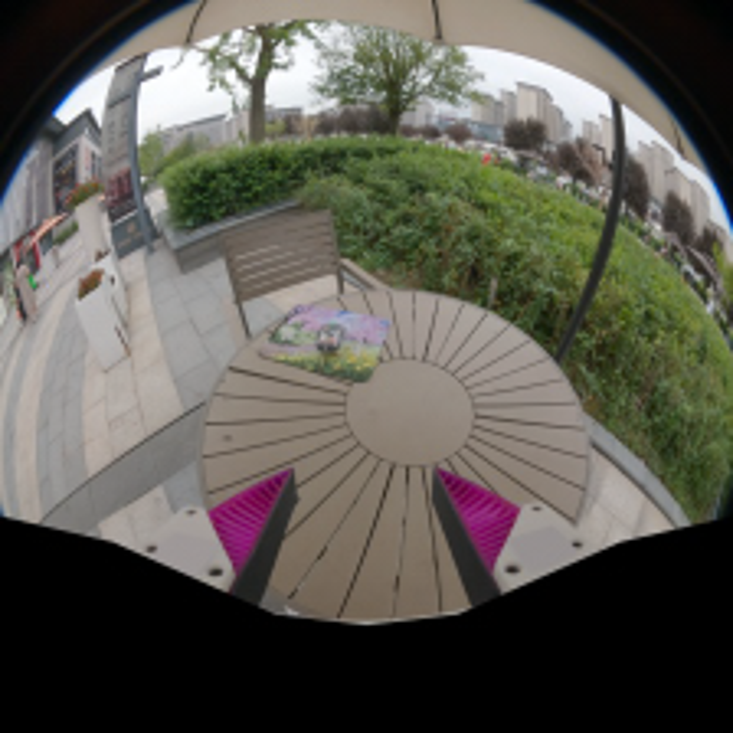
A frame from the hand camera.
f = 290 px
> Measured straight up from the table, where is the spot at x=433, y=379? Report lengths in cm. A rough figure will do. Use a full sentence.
The spot at x=433, y=379 is 0 cm above the table.
